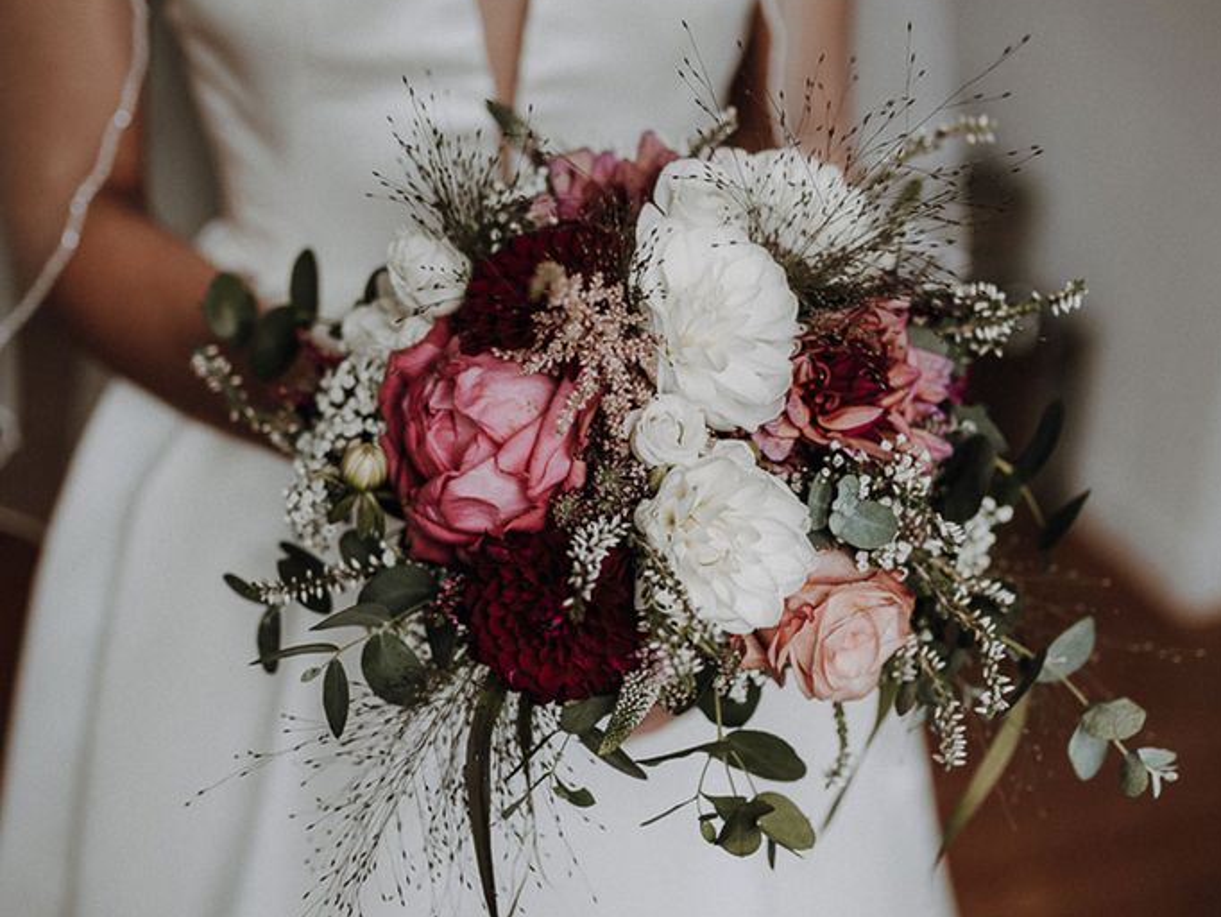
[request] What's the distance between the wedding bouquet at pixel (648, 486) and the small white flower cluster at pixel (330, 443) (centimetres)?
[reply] Best guess: 18.0cm.
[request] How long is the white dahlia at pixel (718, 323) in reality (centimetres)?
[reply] Around 9.3cm long.
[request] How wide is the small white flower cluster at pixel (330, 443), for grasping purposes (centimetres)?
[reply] It measures about 3.4cm.
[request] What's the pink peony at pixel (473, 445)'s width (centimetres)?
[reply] I'd put it at 9.1cm.
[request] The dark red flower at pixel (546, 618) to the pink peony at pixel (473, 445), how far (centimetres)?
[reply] ~7.9cm
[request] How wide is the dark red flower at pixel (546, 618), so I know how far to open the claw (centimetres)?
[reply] Around 8.1cm across.
